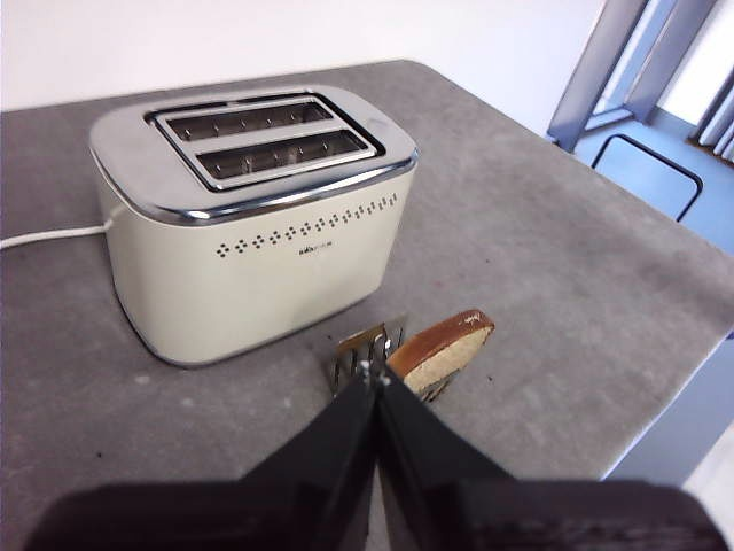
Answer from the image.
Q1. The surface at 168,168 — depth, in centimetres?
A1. about 36.1 centimetres

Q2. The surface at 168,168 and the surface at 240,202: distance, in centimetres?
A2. about 5.8 centimetres

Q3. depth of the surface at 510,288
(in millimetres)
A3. about 631 millimetres

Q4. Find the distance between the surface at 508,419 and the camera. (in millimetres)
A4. about 492 millimetres

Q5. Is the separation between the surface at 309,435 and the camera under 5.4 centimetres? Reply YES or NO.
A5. NO

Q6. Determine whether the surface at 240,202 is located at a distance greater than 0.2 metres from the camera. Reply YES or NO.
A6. YES

